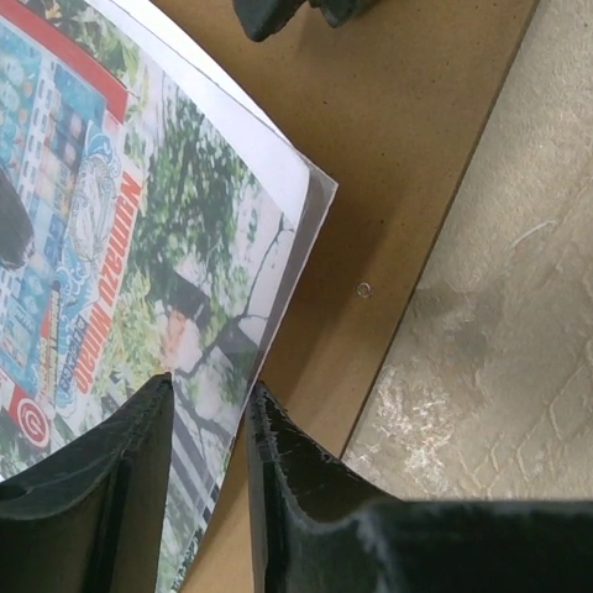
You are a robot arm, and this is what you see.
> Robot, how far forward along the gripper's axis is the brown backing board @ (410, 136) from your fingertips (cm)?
4.8 cm in the pointing direction.
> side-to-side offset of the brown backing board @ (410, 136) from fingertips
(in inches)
2.2 in right, more or less.
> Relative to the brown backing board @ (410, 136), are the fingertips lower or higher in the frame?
In the frame, the fingertips appear lower than the brown backing board @ (410, 136).
